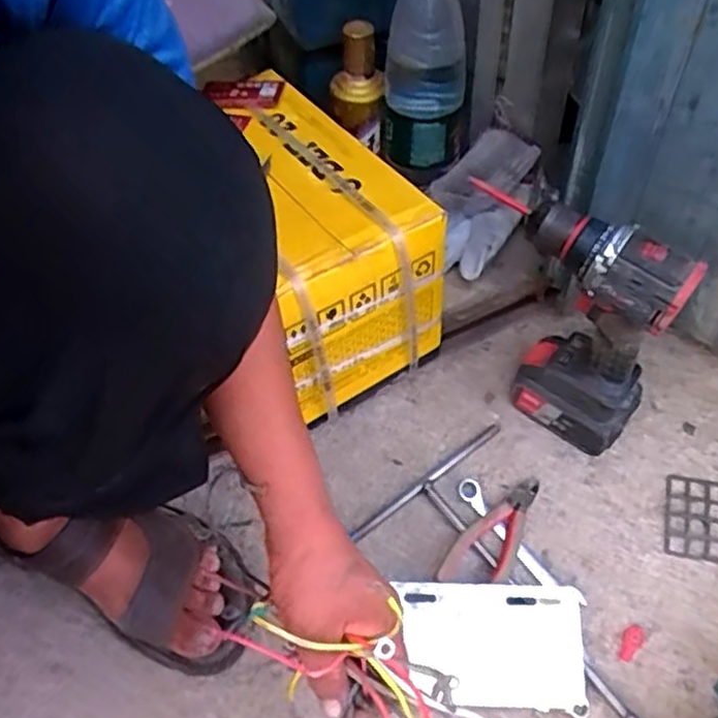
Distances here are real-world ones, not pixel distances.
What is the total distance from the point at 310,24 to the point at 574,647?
70.8 cm

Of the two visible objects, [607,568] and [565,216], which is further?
[607,568]

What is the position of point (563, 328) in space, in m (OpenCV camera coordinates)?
(0.232, -0.035, 0.798)

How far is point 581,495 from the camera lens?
0.692 meters

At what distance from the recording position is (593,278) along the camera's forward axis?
55.6 centimetres

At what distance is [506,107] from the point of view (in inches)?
32.73

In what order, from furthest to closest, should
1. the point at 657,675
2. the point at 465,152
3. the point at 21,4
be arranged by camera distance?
1. the point at 465,152
2. the point at 657,675
3. the point at 21,4

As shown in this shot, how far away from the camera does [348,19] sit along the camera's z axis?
2.582ft

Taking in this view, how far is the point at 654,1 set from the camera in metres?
0.533

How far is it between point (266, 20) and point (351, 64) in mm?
136

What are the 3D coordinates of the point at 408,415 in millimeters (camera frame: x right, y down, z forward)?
(51, 59, 727)

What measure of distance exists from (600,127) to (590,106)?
2.5 centimetres

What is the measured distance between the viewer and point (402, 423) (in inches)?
28.48

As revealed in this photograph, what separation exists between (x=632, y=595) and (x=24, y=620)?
551 millimetres

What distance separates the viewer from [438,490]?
0.686 m

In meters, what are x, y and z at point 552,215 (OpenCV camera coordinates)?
(0.154, -0.115, 0.560)

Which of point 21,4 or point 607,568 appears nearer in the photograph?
point 21,4

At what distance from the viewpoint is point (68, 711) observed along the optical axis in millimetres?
585

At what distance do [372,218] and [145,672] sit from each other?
1.433 ft

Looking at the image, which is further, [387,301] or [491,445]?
[491,445]

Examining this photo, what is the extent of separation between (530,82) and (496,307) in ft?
0.860

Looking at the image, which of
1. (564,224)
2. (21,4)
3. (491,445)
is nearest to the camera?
(21,4)

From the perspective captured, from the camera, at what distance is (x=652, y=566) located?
0.663 m
